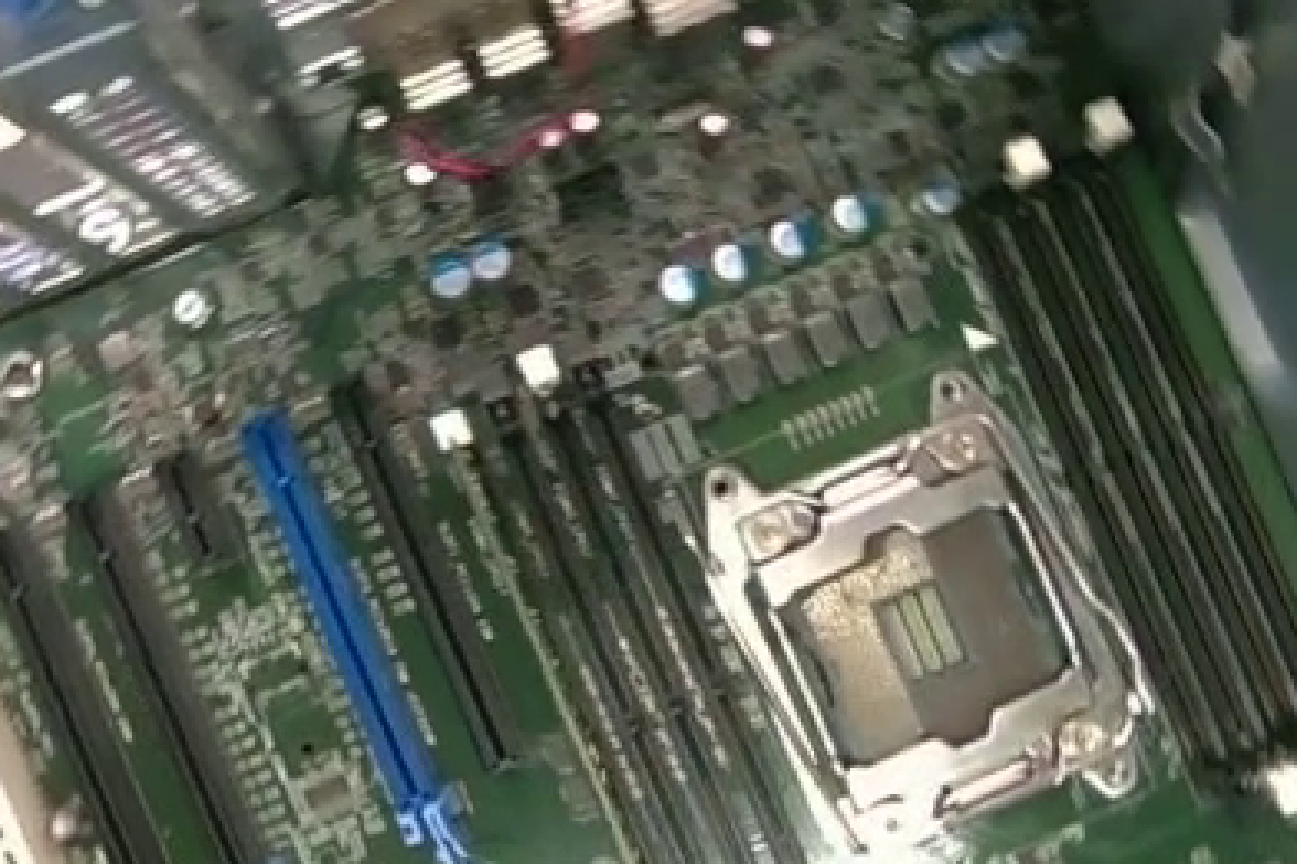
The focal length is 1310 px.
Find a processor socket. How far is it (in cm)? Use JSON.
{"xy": [914, 607], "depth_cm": 29.0}
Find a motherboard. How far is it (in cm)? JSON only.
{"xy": [729, 491], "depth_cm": 29.2}
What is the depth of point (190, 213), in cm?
27.1
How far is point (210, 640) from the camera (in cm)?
28.7
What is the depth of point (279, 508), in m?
0.28
